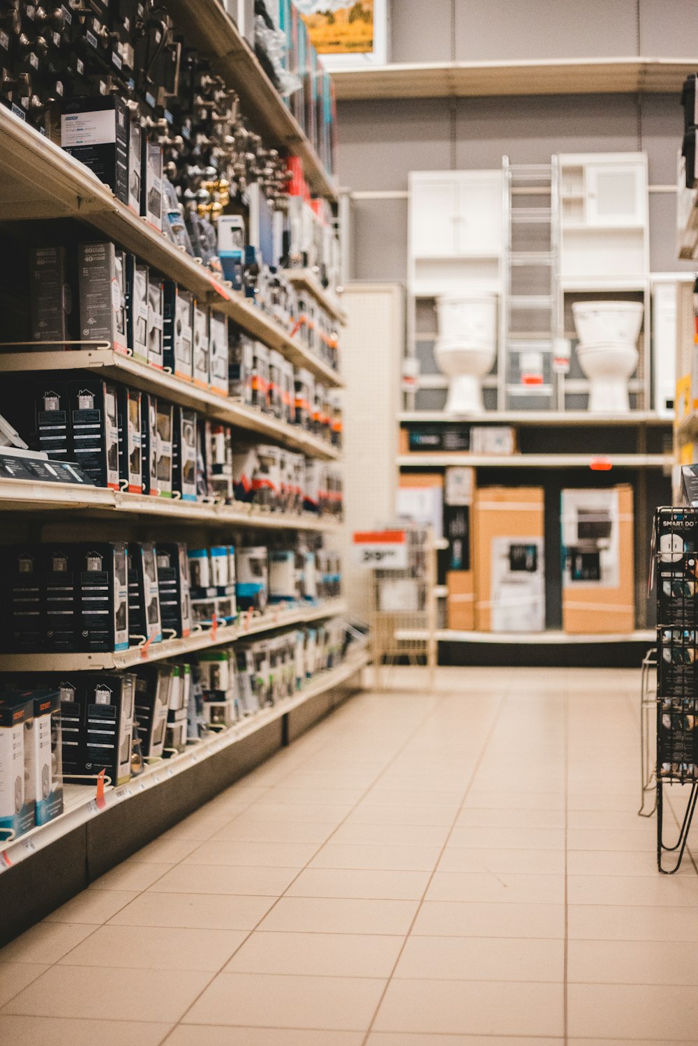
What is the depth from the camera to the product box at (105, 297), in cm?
297.3
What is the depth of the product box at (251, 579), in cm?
467.6
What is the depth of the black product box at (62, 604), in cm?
294.9
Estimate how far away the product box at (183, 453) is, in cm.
364.5
